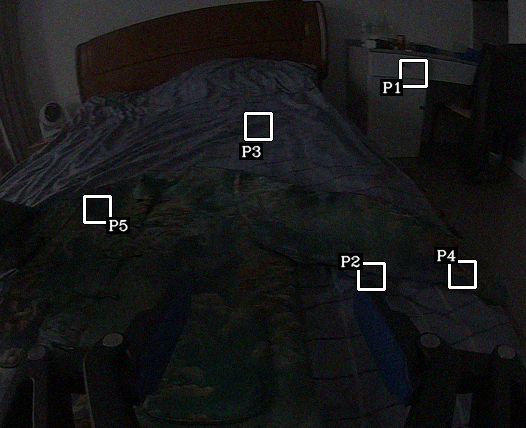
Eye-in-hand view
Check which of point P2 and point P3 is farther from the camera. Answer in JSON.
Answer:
{"value": "point P3"}
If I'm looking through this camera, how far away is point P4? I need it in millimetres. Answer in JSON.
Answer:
{"value_mm": 316}
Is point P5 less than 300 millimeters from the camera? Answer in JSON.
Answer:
{"value": false}
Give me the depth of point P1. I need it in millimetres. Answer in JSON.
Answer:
{"value_mm": 1381}
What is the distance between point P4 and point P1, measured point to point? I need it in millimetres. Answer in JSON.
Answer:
{"value_mm": 1535}
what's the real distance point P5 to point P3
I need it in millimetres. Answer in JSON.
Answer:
{"value_mm": 631}
